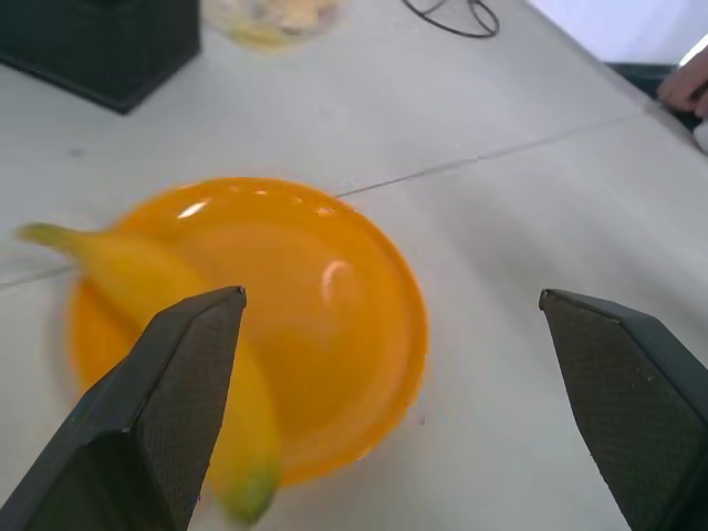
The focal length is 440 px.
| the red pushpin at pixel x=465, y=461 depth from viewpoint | not in view |
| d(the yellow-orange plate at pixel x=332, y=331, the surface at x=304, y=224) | 88 millimeters |
